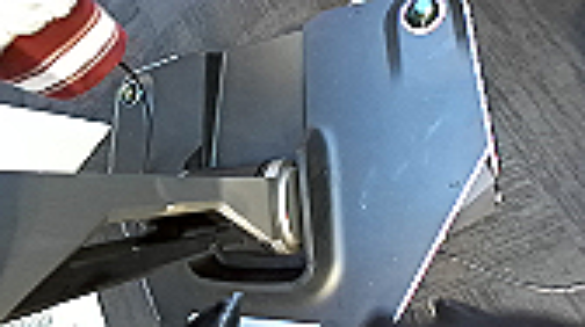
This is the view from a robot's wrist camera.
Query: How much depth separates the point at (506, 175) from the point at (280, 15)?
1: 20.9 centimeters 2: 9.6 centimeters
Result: 1: 20.9 centimeters
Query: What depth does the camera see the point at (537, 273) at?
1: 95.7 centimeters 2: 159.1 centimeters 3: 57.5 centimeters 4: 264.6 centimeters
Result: 3: 57.5 centimeters
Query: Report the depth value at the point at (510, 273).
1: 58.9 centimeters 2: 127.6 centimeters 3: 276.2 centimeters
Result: 1: 58.9 centimeters
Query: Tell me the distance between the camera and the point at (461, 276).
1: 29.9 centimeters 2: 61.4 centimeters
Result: 2: 61.4 centimeters
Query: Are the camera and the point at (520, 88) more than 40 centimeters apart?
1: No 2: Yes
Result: 2: Yes
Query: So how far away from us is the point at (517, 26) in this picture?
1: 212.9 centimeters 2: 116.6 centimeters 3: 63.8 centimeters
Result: 3: 63.8 centimeters
